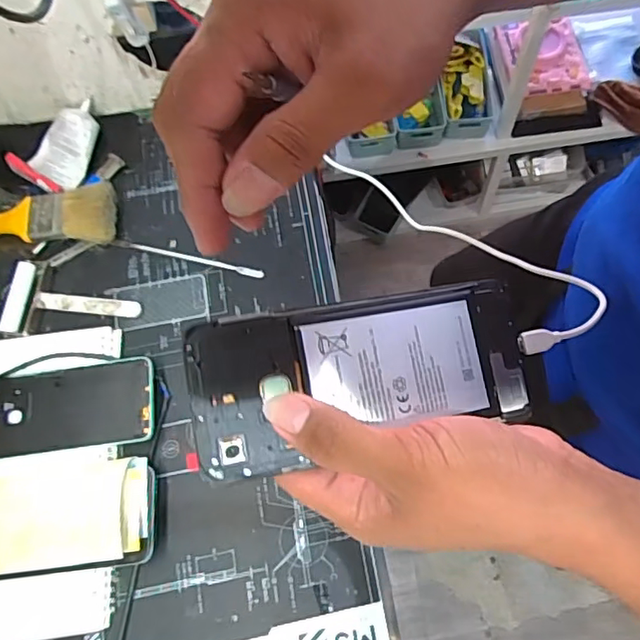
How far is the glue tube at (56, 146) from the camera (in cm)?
56.4
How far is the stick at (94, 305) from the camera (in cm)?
52.5
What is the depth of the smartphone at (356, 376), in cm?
25.8
